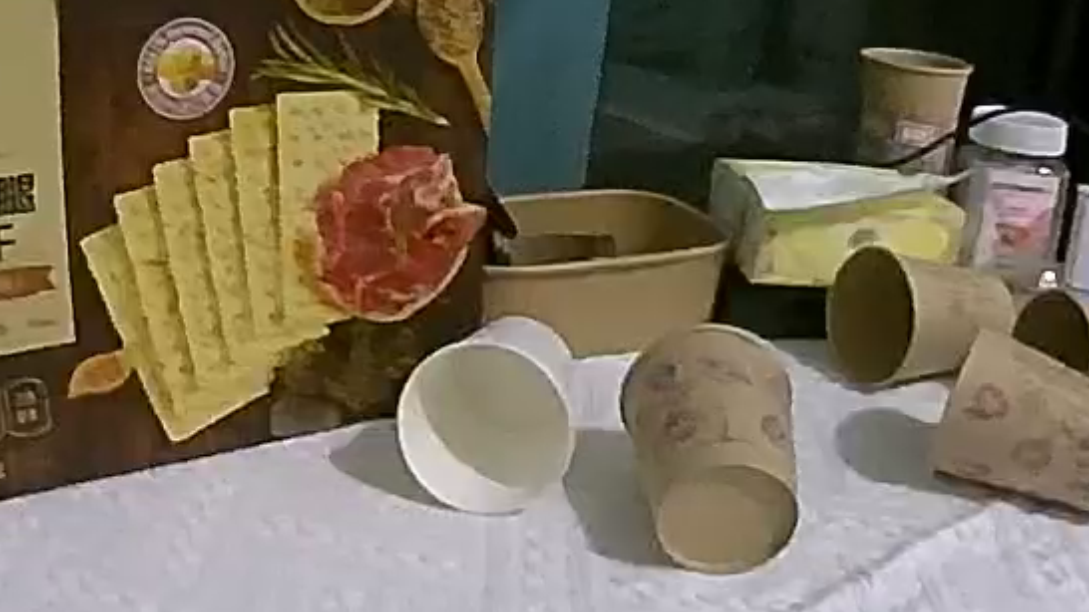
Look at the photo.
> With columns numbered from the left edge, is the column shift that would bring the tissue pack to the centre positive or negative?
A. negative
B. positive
A
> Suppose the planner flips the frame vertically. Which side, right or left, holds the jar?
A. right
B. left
A
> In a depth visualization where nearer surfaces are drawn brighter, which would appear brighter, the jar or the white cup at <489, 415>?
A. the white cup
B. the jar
A
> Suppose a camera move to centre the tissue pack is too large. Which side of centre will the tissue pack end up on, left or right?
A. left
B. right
A
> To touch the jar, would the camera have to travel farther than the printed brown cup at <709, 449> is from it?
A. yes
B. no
A
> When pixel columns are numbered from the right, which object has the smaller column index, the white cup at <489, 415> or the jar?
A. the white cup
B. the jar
B
